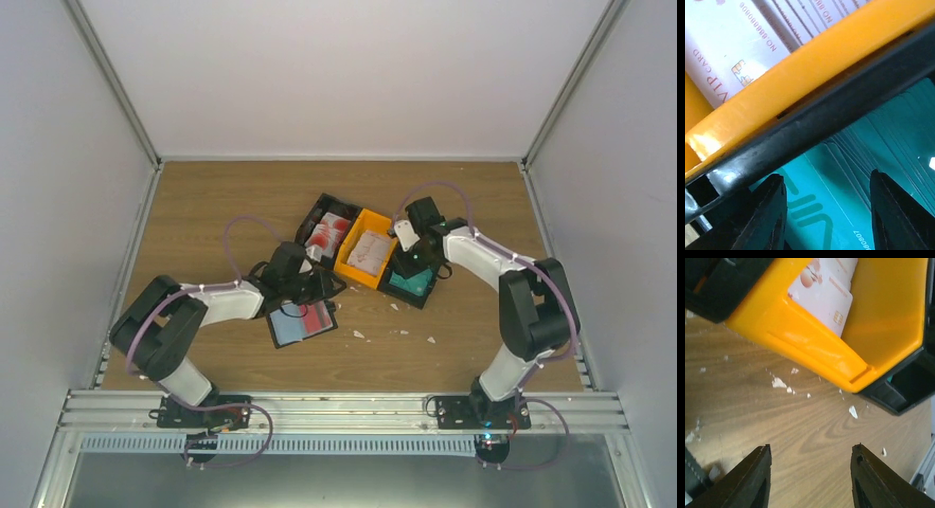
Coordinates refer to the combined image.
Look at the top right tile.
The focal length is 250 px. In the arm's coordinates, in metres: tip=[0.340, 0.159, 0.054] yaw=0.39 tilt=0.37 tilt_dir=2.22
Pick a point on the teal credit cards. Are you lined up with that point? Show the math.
Teal credit cards: at (926, 132)
Where the gripper would land: (833, 164)
Error right in the image ≈ 0.044 m
Error up in the image ≈ 0.017 m
Image right, in the arm's axes = (cos(yaw), sin(yaw)) = (cos(0.39), sin(0.39)) = (0.925, 0.380)
Image up, in the arm's axes = (-sin(yaw), cos(yaw)) = (-0.380, 0.925)
Move = error right · image right + error up · image up = 0.044 · (0.925, 0.380) + 0.017 · (-0.380, 0.925) = (0.034, 0.032) m
Target = tip + move = (0.340, 0.159) + (0.034, 0.032) = (0.374, 0.191) m
Distance to move = √(0.034² + 0.032²) = 0.047 m
Lined up (within 0.02 m)? 0.047 ≥ 0.02, so no
